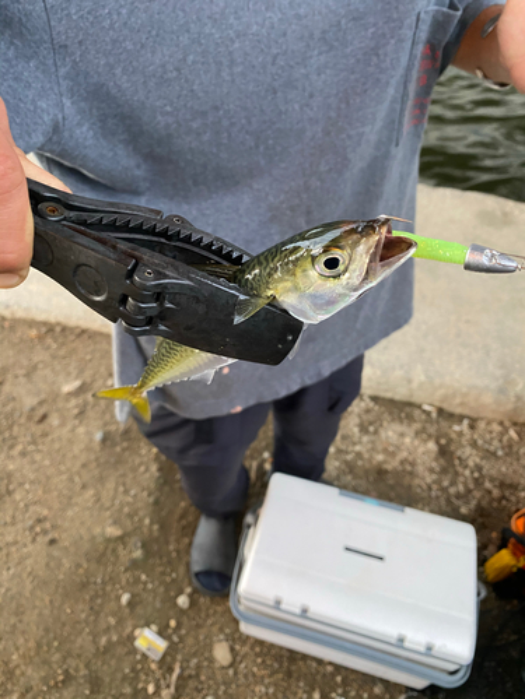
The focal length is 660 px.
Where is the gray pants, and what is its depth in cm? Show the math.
Location: (238, 431)
Edges: (179, 467), (359, 392)
Apparent size = sqrt((359 - 179)**2 + (467 - 392)**2) = 195 px
Physical size ~ 33.0 cm
Distance = focal length * physical size / apparent size = 660 * 33.0 / 195 = 111.7 cm
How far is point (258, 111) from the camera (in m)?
0.766
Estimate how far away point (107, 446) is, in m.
1.453
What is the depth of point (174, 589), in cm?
124.2
